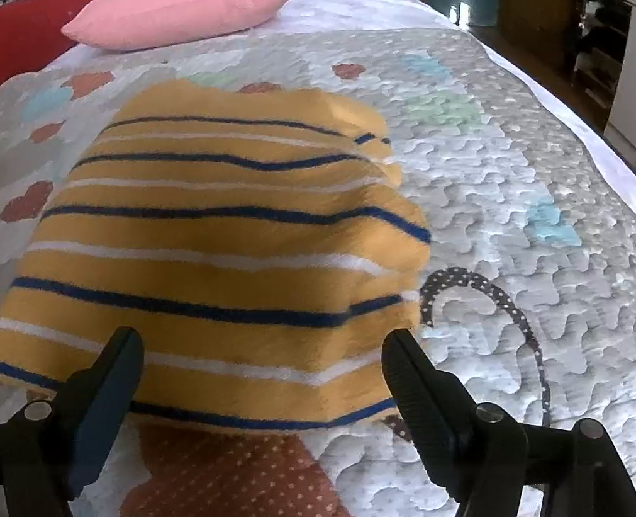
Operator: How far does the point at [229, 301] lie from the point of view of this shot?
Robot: 142 mm
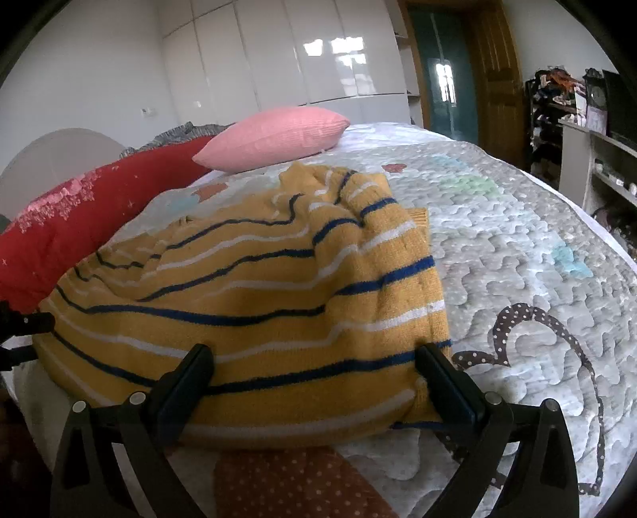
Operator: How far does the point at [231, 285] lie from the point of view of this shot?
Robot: 129 mm
